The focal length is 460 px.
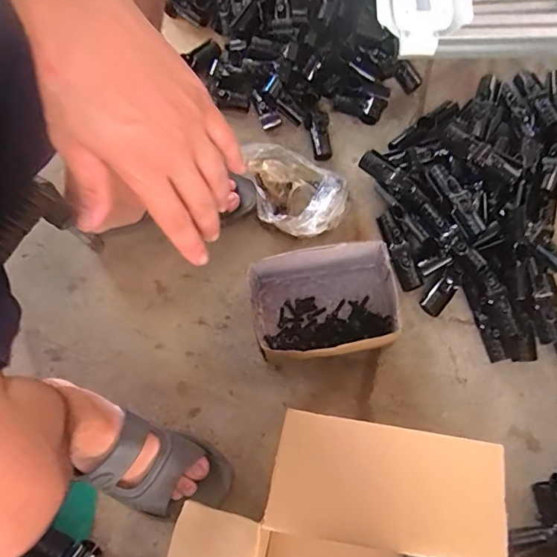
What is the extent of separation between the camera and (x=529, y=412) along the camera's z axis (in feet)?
2.090

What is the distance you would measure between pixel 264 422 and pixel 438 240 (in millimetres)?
373

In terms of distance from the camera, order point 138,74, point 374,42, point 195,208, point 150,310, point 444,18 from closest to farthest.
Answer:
point 138,74
point 195,208
point 444,18
point 150,310
point 374,42

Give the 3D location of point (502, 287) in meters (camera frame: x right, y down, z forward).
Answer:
(0.326, 0.013, 0.648)

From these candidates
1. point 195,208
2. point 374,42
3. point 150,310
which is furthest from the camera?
point 374,42

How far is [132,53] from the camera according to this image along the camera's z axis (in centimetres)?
29.7

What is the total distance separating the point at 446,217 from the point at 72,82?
1.763 feet

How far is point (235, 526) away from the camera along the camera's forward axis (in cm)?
52.2

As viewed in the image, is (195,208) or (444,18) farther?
(444,18)

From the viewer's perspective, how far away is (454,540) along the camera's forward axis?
18.62 inches

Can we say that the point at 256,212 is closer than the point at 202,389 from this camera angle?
No

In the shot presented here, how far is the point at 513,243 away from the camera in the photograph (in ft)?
2.126

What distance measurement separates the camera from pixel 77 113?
0.981 ft

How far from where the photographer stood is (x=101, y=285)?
0.767 m

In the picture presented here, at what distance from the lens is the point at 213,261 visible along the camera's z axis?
29.82 inches

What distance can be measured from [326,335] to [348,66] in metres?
0.468

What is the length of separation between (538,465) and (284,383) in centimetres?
38.1

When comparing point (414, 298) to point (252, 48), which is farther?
point (252, 48)

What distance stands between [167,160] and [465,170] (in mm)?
535

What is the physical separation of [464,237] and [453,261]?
40 millimetres

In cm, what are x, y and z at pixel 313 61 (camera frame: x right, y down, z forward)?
(6.0, -36.5, 80.2)

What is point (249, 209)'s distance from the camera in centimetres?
76.9

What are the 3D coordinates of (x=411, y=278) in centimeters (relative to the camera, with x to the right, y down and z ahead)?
(20.2, 0.1, 68.8)
